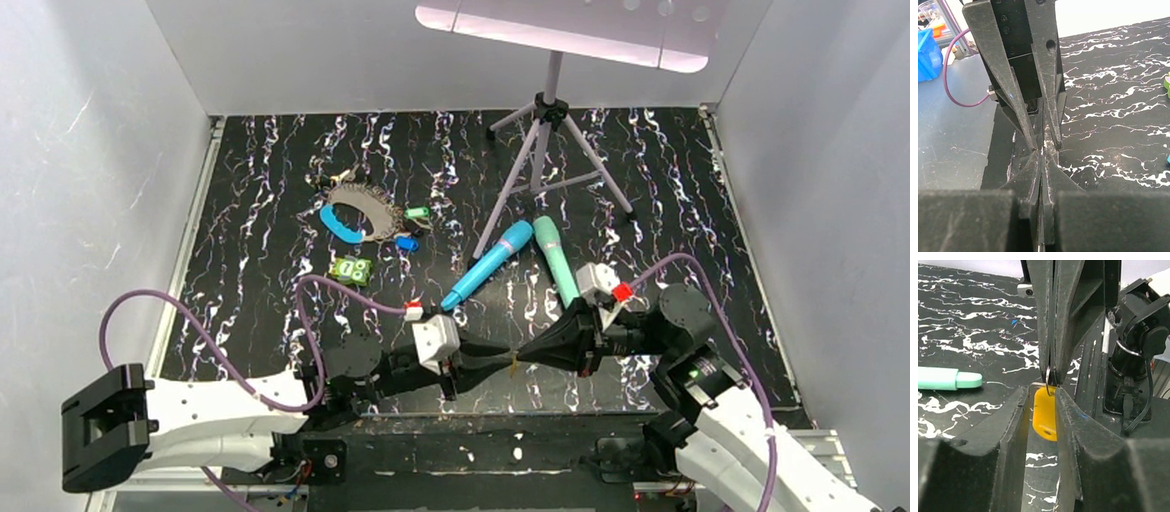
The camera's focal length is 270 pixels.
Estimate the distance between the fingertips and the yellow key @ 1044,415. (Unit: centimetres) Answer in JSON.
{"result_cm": 2.3}
